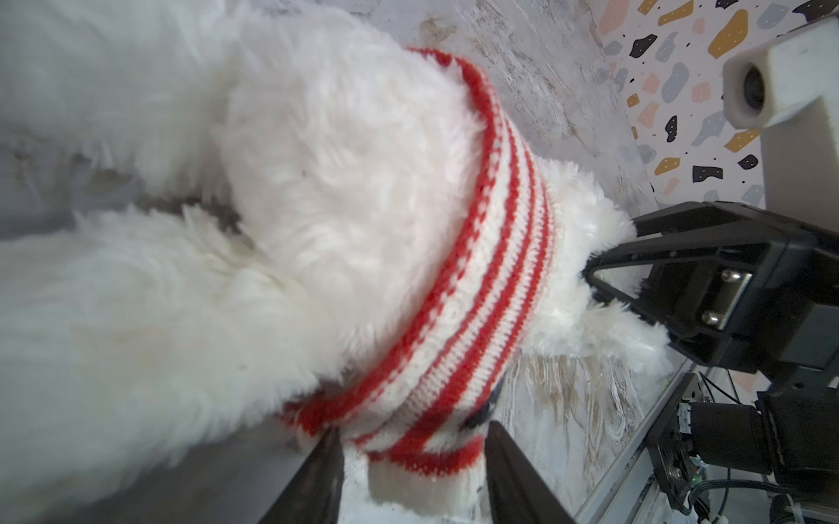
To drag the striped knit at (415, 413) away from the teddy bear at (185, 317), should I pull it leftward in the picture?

no

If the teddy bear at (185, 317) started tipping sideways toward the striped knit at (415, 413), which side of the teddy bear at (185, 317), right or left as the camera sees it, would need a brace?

right

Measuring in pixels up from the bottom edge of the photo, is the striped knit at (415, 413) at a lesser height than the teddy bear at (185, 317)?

yes

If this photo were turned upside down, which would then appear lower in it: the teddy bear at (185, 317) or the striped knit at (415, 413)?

the teddy bear

